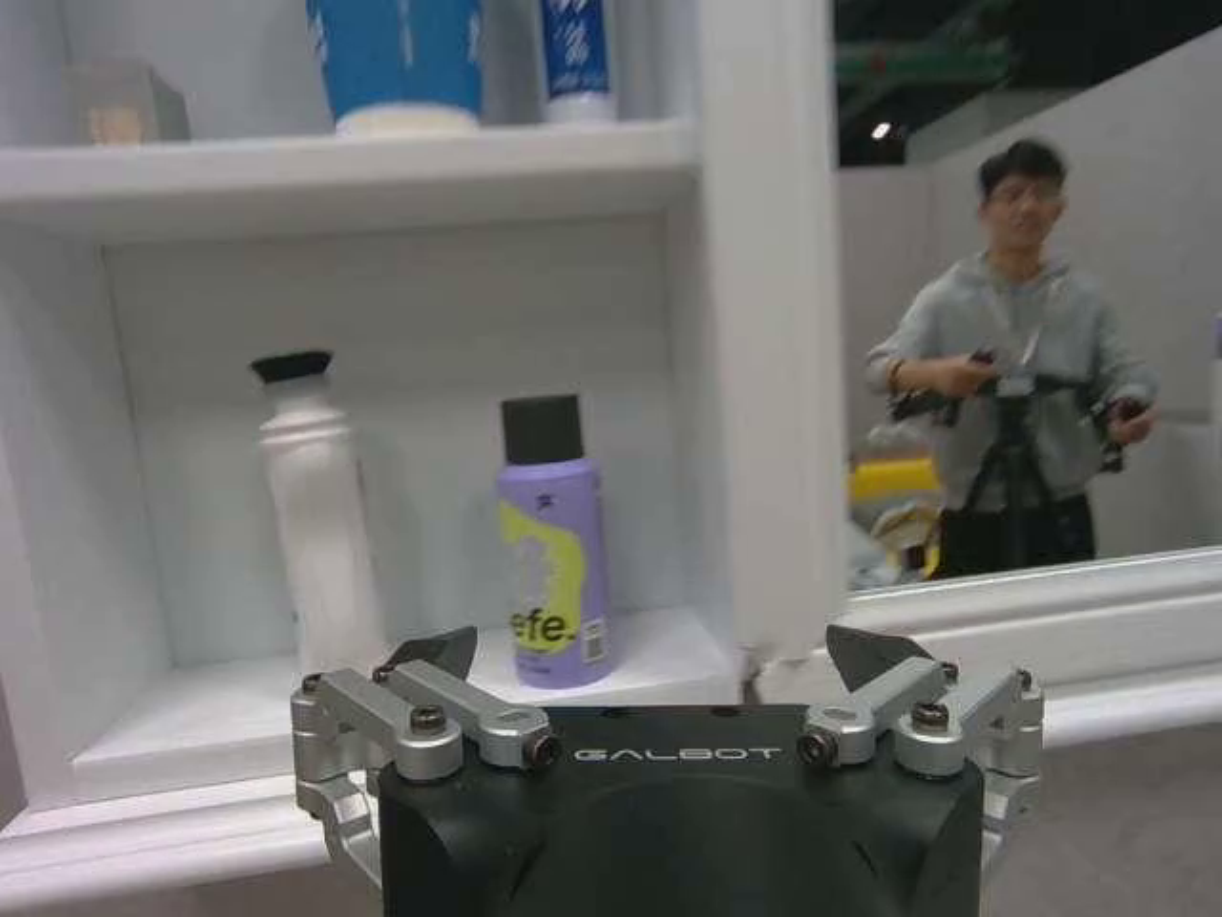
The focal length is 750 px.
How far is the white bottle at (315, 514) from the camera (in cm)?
29.7
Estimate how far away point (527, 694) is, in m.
0.312
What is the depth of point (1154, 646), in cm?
31.5
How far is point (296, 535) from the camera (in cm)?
31.0
